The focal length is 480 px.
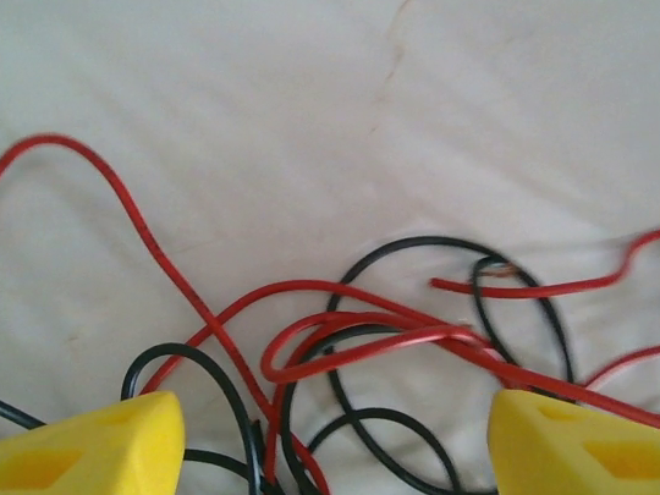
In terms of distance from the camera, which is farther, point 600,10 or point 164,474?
point 600,10

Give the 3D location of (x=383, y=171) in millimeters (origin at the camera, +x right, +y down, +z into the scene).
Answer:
(18, -26, 164)

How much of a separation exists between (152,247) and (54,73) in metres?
0.065

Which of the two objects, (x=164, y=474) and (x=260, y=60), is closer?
(x=164, y=474)

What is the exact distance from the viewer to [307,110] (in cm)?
16.3

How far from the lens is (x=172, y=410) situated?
0.091m

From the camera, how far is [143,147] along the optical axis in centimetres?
15.3

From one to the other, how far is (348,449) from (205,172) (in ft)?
0.324

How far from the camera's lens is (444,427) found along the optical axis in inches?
6.15

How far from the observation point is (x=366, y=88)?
0.546ft

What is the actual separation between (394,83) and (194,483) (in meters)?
0.145

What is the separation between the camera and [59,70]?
0.500 feet

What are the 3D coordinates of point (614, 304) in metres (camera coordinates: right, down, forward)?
(0.100, 0.020, 0.170)

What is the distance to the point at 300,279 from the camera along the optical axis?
0.156m

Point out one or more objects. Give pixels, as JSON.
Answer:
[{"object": "red strand", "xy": [51, 139]}]

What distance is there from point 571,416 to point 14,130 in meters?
0.168

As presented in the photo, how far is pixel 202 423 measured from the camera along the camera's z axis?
0.146 m
